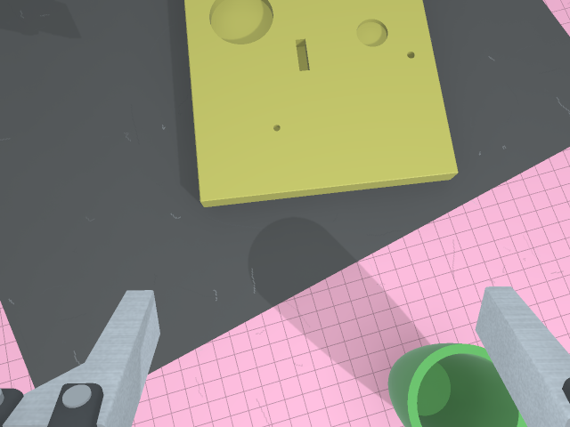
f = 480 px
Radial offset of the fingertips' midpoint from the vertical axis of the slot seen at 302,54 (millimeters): 159
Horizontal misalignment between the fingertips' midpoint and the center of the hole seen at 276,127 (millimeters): 112
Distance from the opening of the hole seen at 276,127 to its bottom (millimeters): 4
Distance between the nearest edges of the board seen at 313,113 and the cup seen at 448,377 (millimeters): 93
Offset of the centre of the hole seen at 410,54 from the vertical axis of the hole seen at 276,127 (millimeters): 95
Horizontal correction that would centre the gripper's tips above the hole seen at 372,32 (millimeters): 180
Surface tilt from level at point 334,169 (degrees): 0
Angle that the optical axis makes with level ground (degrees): 77
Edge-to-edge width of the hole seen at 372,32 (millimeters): 19
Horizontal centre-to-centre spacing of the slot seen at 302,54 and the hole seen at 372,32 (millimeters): 46
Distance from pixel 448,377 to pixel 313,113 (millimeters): 168
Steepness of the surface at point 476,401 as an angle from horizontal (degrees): 84
